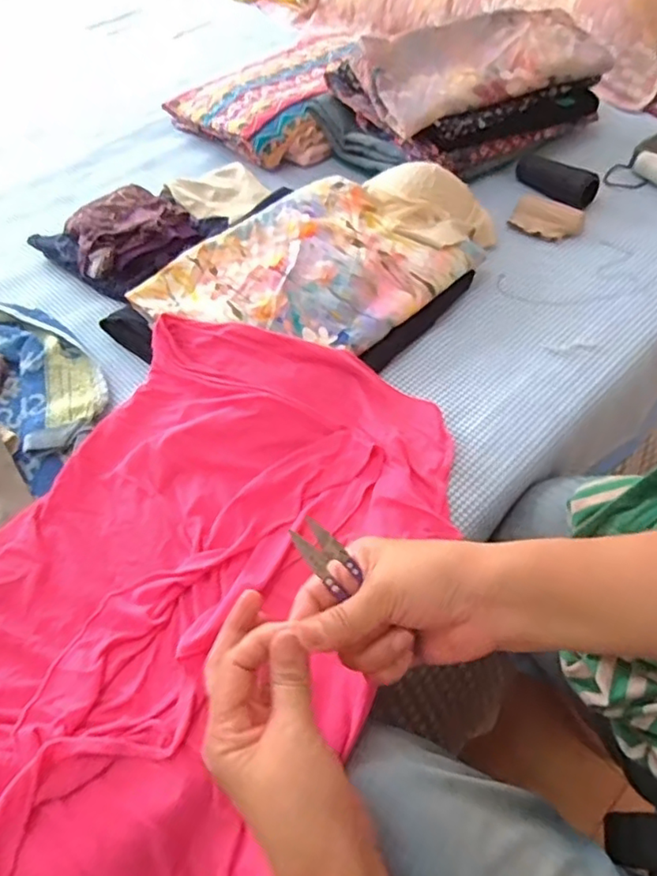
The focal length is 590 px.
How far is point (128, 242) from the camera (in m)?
0.67
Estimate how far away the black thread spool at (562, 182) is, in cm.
74.0
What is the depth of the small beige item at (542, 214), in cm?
69.6
